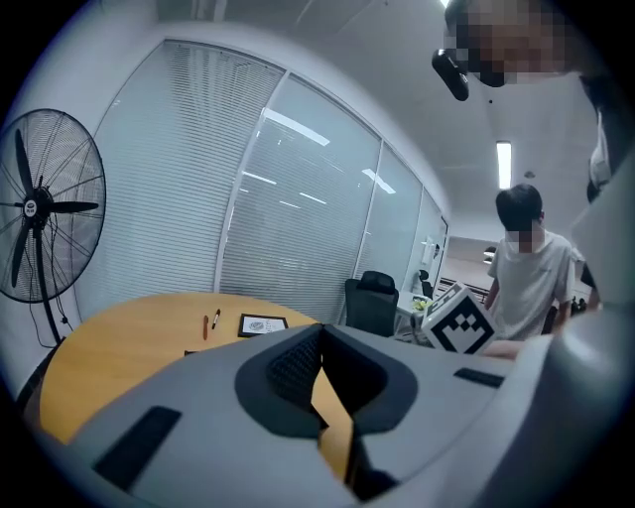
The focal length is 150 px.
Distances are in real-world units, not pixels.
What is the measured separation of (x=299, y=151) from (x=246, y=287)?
0.981m

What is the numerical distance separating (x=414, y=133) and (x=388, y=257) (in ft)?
6.419

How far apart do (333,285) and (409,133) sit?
2.321 metres

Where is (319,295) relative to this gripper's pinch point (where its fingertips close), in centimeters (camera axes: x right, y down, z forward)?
(0.0, 30.2, 111.3)

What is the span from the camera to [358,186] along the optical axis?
1234 mm

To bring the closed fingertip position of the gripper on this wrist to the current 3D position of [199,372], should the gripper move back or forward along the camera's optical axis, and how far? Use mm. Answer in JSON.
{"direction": "back", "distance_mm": 64}

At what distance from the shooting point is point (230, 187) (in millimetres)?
746

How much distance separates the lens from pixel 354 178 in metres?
1.198

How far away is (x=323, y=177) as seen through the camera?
1.046 m

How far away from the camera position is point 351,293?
1.220m

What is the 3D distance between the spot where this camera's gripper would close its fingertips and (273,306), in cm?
76.7

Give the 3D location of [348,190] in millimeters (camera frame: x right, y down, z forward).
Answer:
(248, -519, 1188)

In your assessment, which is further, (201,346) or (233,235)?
(233,235)

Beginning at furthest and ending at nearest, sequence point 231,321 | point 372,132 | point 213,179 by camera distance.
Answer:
point 372,132 → point 213,179 → point 231,321

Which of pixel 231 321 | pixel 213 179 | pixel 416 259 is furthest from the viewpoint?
pixel 416 259

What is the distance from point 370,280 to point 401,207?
1045 millimetres

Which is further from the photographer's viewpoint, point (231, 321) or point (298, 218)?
point (298, 218)

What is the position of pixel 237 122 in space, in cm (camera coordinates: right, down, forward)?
(-49.2, -78.9, 66.7)

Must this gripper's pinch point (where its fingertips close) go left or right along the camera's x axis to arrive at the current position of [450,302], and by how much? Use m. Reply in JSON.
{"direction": "right", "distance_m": 0.125}

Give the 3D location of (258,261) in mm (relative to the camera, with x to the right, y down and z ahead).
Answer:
(-387, 55, 915)

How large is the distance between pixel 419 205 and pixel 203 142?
97.95 inches

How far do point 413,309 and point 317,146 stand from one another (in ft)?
5.293

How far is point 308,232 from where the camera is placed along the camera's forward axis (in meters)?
1.063

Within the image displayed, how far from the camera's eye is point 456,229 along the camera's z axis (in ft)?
9.404

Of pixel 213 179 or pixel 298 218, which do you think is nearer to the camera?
pixel 213 179

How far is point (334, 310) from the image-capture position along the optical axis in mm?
1348

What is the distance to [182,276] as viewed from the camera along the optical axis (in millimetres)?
674
